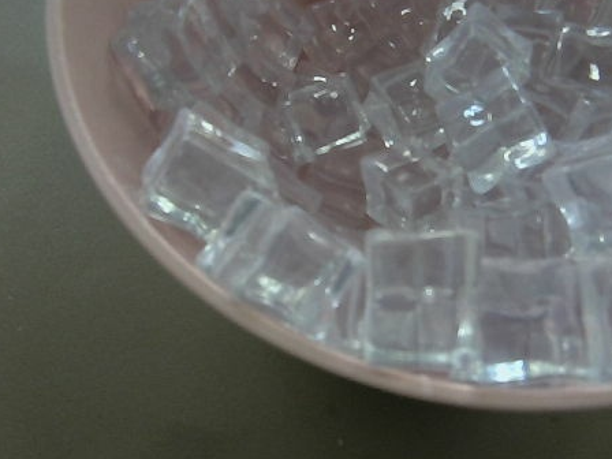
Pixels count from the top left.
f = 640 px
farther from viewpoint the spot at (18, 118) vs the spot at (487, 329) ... the spot at (18, 118)
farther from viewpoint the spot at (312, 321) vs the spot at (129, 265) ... the spot at (129, 265)
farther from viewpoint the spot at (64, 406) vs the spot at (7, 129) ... the spot at (7, 129)
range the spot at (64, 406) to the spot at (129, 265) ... 1.8 inches
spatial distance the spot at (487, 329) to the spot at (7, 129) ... 7.4 inches
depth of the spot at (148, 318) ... 8.0 inches
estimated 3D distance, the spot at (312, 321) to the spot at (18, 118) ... 6.5 inches
